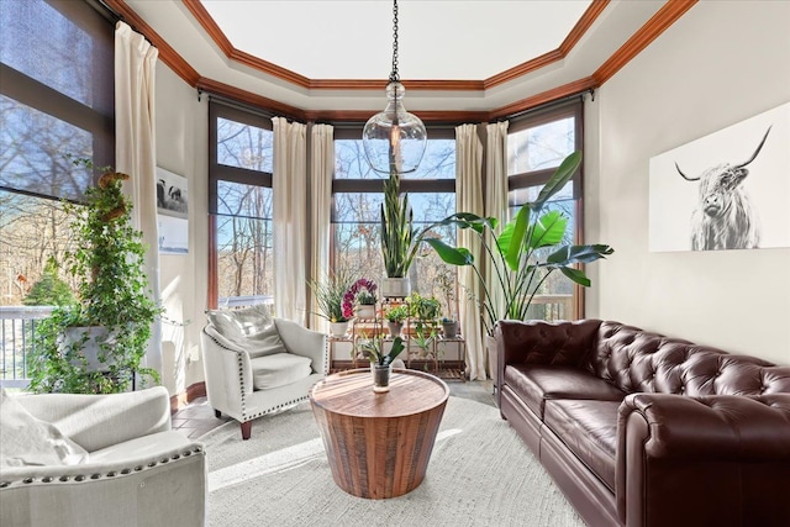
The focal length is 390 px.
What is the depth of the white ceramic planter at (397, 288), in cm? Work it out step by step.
Edge pixels: (381, 287), (410, 287)
Actual size ≈ 21.7 cm
Apparent size = 410 − 381 = 29 px
Depth = focal length × actual size / apparent size = 390 × 21.7 / 29 = 291.8 cm
